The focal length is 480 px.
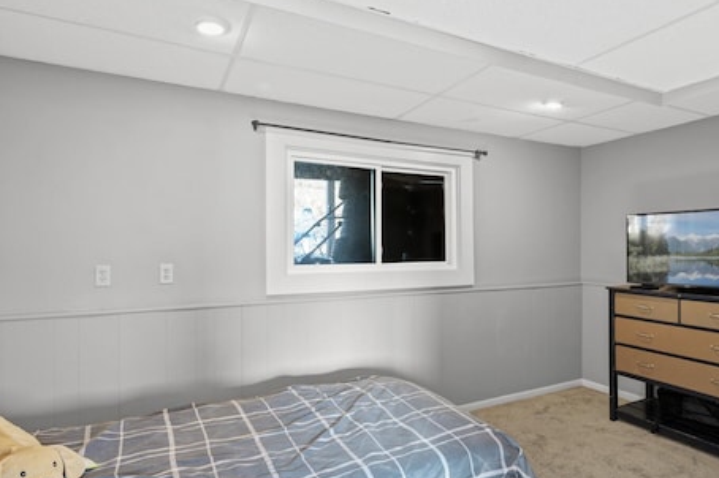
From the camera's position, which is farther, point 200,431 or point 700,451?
point 700,451

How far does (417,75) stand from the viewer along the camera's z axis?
2.55 metres

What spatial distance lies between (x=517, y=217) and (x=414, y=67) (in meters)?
1.98

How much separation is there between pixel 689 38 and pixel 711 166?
155 cm

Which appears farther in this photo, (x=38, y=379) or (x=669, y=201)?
(x=669, y=201)

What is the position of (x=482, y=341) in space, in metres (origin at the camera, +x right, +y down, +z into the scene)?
(1.00, 0.82, 3.73)

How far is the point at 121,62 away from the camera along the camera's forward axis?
2.57 meters

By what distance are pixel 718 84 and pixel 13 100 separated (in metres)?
3.79

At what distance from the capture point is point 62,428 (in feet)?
7.76

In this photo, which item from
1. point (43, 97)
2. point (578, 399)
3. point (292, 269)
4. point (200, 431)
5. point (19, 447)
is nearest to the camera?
point (19, 447)

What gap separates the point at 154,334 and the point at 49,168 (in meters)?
1.00

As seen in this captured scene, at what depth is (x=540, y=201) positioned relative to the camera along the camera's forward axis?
13.4 feet

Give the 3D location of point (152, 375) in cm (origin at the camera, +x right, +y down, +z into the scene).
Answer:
(-112, 76, 278)

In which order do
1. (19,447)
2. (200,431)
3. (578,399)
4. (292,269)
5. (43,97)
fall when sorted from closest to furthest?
1. (19,447)
2. (200,431)
3. (43,97)
4. (292,269)
5. (578,399)

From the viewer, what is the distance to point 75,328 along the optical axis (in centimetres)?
265

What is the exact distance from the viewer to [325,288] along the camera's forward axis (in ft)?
10.6

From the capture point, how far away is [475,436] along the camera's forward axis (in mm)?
1960

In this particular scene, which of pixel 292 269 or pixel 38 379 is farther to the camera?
pixel 292 269

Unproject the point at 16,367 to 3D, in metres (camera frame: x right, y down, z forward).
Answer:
(-1.65, 0.64, 2.55)

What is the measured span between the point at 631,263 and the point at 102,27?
3542mm

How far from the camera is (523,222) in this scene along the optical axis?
3.99m

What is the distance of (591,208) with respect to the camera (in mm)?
4170

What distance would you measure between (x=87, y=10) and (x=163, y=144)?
2.99 ft
